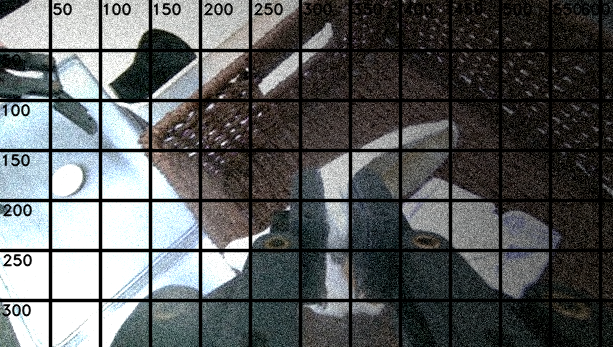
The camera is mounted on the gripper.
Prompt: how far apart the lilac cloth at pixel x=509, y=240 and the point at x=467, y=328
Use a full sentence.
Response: A string stretched from the lilac cloth at pixel x=509, y=240 to the point at x=467, y=328 would measure 20.1 cm.

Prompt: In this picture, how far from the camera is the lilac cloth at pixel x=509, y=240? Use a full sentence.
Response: From the lens, the lilac cloth at pixel x=509, y=240 is about 21.2 cm away.

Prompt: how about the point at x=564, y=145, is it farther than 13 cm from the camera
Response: Yes

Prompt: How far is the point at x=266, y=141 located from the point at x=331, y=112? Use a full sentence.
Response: The 3D distance between the point at x=266, y=141 and the point at x=331, y=112 comes to 7.4 cm.

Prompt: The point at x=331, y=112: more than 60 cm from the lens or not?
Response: No

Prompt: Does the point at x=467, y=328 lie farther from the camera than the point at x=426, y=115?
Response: No

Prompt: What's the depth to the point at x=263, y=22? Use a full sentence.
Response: Judging by eye, the point at x=263, y=22 is 30.4 cm from the camera.

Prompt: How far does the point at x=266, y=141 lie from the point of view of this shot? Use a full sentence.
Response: In this image, the depth of the point at x=266, y=141 is roughly 31.5 cm.

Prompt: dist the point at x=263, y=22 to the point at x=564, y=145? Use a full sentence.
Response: From the point at x=263, y=22 to the point at x=564, y=145 it is 29.5 cm.

